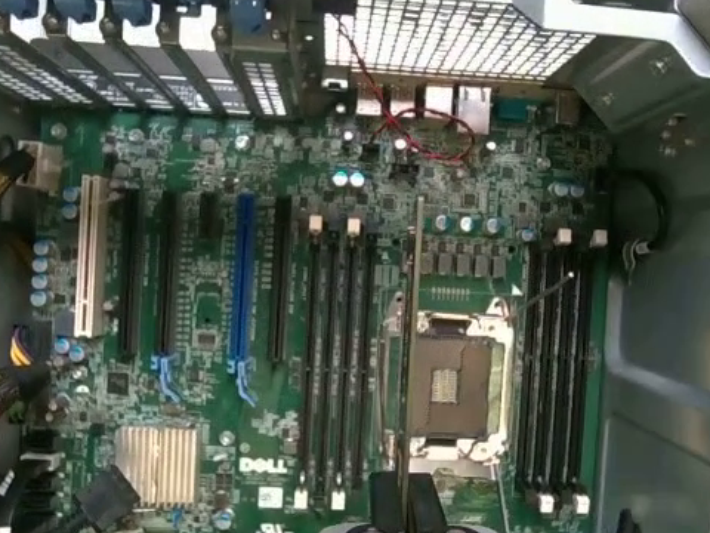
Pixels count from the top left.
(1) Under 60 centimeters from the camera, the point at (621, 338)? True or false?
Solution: True.
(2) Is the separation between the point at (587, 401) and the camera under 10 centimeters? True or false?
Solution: False.
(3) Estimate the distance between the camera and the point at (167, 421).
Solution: That's 32 centimeters.
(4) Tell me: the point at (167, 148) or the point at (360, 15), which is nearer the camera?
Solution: the point at (360, 15)
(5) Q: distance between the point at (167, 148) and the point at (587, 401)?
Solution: Just about 28 centimeters.
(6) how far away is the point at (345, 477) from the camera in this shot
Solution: That's 32 centimeters.
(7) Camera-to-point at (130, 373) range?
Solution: It's 32 centimeters away.
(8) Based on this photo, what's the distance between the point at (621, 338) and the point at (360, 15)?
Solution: My estimate is 23 centimeters.
